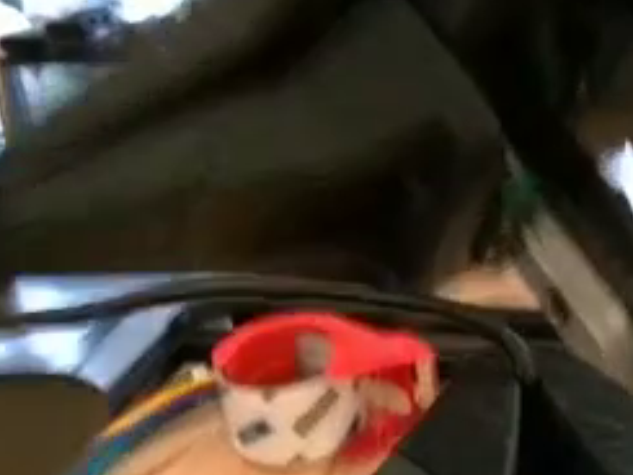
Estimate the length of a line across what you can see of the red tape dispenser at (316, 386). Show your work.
Real span ≈ 12.0 cm
Opposite edges: (224, 396), (434, 374)
Apparent span = sqrt((434 - 224)^2 + (396 - 374)^2) = 211 px
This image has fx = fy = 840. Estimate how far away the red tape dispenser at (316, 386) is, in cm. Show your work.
Depth = focal length * real span / apparent span = 840 * 12.0 / 211 = 47.8 cm
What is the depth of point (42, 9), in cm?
208.7
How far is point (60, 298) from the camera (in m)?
0.12
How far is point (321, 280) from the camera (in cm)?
14.4
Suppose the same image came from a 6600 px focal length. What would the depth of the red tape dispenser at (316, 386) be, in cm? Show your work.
Depth = focal length * real span / apparent span = 6600 * 12.0 / 211 = 375.4 cm
